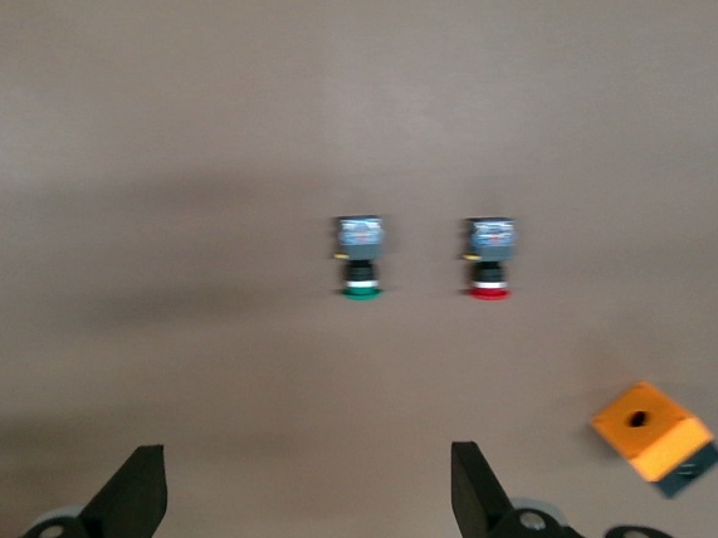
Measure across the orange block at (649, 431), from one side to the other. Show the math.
Actual size ≈ 7.5 cm
Edges: (623, 457), (678, 404)
Apparent size = √((678 − 623)² + (457 − 404)²) = 76 px
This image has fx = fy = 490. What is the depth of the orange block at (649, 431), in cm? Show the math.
Distance = focal length × actual size / apparent size = 490 × 7.5 / 76 = 48.4 cm
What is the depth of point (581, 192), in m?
0.472
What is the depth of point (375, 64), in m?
0.433
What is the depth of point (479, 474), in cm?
12.6
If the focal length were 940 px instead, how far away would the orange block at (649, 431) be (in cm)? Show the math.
Distance = focal length × actual size / apparent size = 940 × 7.5 / 76 = 92.8 cm
